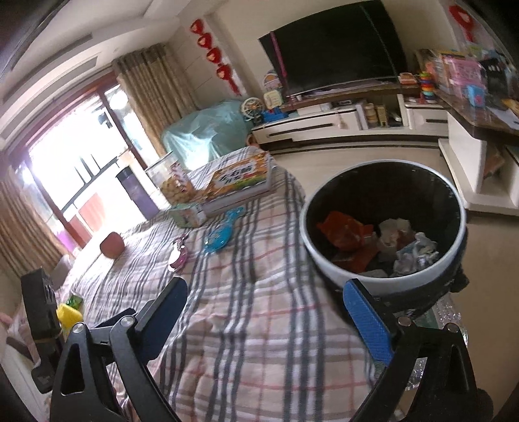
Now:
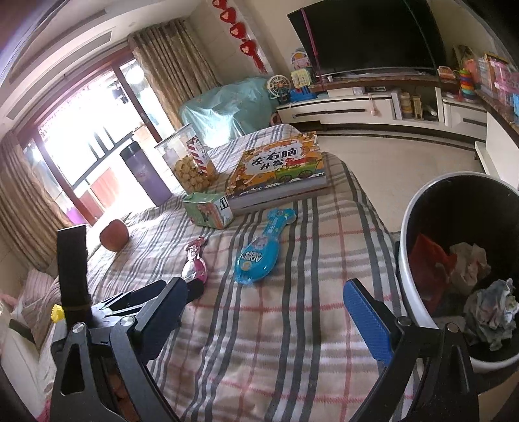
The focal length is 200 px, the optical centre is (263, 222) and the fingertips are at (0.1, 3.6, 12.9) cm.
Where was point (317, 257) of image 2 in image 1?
[254, 231]
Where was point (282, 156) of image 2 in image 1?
[241, 172]
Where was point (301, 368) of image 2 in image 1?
[242, 297]
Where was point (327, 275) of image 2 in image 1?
[258, 239]
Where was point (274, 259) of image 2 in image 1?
[228, 236]
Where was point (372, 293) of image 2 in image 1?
[283, 244]
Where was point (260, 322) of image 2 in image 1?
[219, 275]
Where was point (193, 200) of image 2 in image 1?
[177, 208]
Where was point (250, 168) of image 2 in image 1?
[218, 183]
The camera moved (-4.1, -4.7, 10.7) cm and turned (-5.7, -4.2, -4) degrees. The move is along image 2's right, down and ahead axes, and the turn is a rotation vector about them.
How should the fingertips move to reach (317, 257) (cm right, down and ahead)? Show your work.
Match in image 1: (254, 231)
Lens distortion: small
With the camera's turn undone = (254, 231) rotated by (5.7, 4.2, 4) degrees = (269, 211)
Parallax in x = 269 − 317 = -48 px
Pixels from centre = 269 − 263 = 6 px
Depth = (focal length × move right − pixels from centre × move ahead) ÷ parallax = (200 × (-4.1) − 6 × 10.7) ÷ (-48) = (-820 − 64.2) ÷ (-48) = -884.2 ÷ (-48) = 18.4 cm
Right of the camera ≈ 5.1 cm
Down from the camera ≈ 3.3 cm
Offset = (right, down, depth) − fingertips = (5.1, 3.3, 18.4) − (0.1, 3.6, 12.9) = (5.0, -0.3, 5.5) cm
Between the fingers? no
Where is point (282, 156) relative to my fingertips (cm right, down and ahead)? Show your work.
Match in image 1: (241, 172)
Lens distortion: too large to triangulate
Depth by eye ≈ 32.9 cm
Right of the camera ≈ 3.3 cm
Down from the camera ≈ -11.4 cm
Offset = (right, down, depth) − fingertips = (3.3, -11.4, 32.9) − (0.1, 3.6, 12.9) = (3.2, -15.0, 20.0) cm
Between the fingers? no
